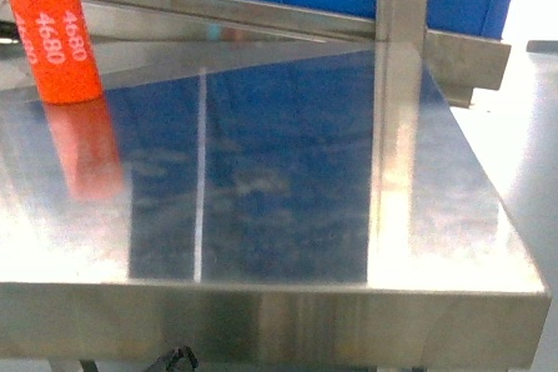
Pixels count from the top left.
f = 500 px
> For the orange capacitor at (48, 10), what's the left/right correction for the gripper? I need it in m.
left by 0.231
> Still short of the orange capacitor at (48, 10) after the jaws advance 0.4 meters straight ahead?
no
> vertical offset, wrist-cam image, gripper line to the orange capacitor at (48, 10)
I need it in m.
up by 0.038
